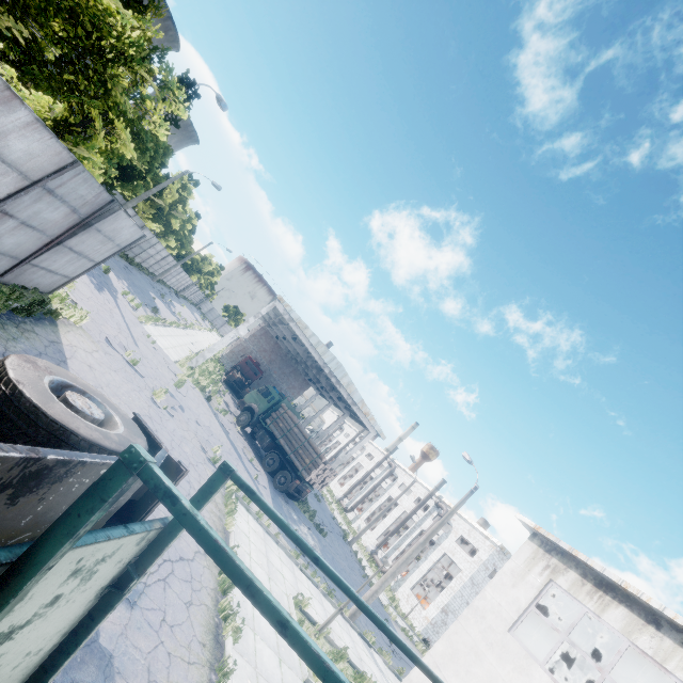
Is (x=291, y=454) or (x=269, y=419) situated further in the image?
(x=269, y=419)

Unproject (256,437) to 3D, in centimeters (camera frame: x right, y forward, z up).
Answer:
(-595, 2397, -670)

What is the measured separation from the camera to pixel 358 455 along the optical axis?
210 ft

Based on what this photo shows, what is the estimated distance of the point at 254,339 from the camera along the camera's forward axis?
45.3 metres

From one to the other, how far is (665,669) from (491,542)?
29.6 m

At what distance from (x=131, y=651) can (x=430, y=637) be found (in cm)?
3618

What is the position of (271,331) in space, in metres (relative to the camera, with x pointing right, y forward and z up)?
(-9.25, 45.19, 1.34)

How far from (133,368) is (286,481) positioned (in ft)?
39.5

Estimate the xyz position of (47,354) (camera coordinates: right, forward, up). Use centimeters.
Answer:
(-766, 890, -35)

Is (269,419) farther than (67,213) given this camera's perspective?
Yes

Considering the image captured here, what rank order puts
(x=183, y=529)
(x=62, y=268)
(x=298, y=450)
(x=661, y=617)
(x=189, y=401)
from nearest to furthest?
(x=183, y=529) < (x=661, y=617) < (x=62, y=268) < (x=189, y=401) < (x=298, y=450)

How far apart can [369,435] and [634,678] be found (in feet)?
59.2

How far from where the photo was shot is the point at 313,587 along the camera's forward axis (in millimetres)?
14688

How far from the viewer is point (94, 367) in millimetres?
10828

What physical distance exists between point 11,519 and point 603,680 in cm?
1281

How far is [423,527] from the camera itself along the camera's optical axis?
133 feet

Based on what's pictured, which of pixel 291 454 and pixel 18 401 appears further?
pixel 291 454

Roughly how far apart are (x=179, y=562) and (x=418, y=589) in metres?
39.4

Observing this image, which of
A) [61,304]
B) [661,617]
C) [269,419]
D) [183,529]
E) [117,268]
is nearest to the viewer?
[183,529]

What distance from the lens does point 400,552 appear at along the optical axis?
39.7 metres

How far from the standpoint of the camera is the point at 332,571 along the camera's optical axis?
278 centimetres

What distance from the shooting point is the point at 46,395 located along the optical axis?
8.06 feet

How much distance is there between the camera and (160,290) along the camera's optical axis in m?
42.8
